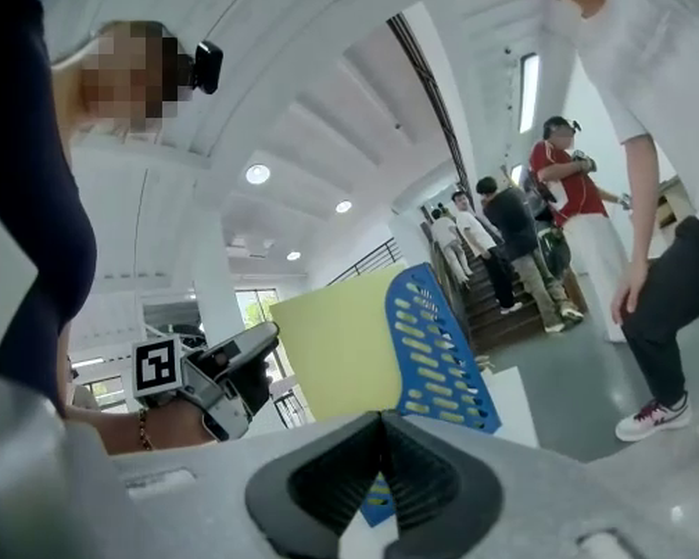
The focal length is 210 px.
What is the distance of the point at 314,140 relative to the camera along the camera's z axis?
5.708 meters

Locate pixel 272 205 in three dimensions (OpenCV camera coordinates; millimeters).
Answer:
(-2619, -2498, 6990)

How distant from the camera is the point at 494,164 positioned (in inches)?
109.06

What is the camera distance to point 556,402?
71.3cm

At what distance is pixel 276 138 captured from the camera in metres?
5.182

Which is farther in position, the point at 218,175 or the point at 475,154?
the point at 475,154

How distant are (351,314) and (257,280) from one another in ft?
28.826

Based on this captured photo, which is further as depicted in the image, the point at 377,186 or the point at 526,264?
the point at 377,186

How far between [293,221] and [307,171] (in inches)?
81.58

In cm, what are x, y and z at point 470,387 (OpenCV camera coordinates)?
(18.7, 16.7, 26.5)

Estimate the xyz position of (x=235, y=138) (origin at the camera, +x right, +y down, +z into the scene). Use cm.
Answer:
(-88.1, -107.4, 140.2)

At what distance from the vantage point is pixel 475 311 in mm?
2661

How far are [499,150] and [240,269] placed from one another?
828.8 cm

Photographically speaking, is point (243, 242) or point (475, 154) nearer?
point (475, 154)

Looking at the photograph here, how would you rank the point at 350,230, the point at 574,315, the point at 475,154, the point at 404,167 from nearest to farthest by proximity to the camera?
the point at 574,315 < the point at 475,154 < the point at 404,167 < the point at 350,230

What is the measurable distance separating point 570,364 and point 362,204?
779.6cm

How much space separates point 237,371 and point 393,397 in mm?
209

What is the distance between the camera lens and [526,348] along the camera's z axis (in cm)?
153.4

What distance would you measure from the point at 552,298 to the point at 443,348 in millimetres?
2203

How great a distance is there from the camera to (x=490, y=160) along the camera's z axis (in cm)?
262.0

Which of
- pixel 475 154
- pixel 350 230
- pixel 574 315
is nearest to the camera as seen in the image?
pixel 574 315

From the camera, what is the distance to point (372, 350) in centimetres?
28.1

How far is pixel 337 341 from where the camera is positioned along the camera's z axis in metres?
0.286
